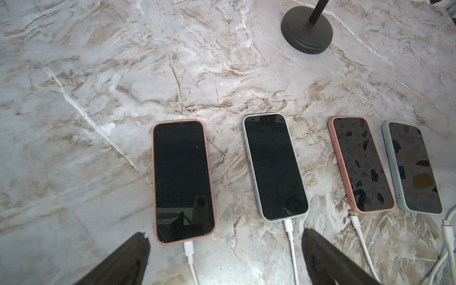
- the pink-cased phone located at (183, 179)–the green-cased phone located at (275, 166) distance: 0.129 meters
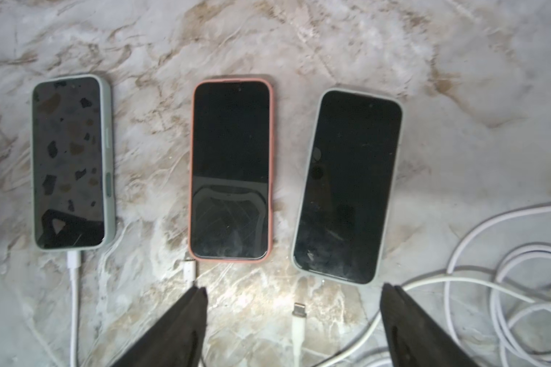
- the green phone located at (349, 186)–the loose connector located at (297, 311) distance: 0.108 meters
